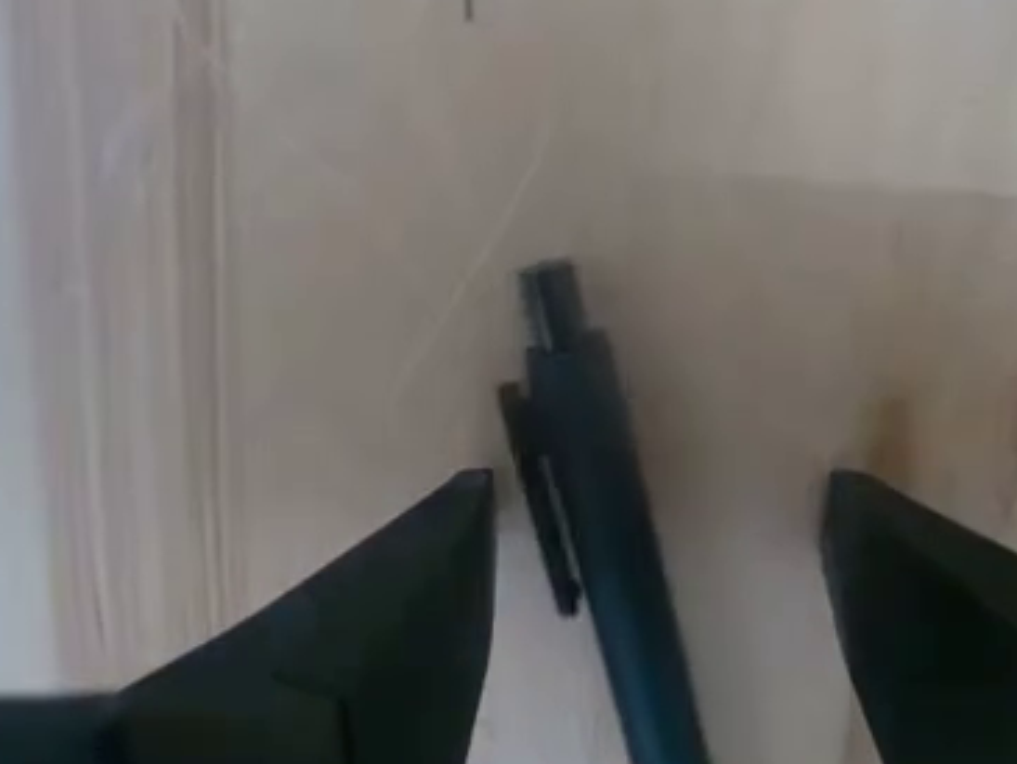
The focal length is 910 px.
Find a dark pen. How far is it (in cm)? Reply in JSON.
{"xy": [611, 589], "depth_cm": 10.1}
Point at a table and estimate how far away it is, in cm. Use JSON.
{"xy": [26, 199], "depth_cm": 10.0}
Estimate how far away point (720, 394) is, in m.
0.101
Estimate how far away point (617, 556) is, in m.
0.100
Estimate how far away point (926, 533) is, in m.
0.085
